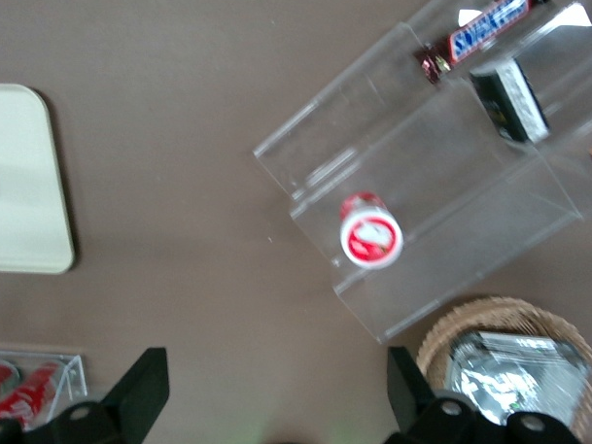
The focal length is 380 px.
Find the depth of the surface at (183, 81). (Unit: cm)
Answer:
Its depth is about 47.5 cm.
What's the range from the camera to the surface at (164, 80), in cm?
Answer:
47.7 cm from the camera.
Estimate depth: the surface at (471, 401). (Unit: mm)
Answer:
Somewhere near 513 mm.
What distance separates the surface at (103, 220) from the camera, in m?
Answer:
0.544 m, roughly.
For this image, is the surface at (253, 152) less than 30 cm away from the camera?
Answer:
no
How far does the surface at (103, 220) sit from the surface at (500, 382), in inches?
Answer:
I get 23.5 in.
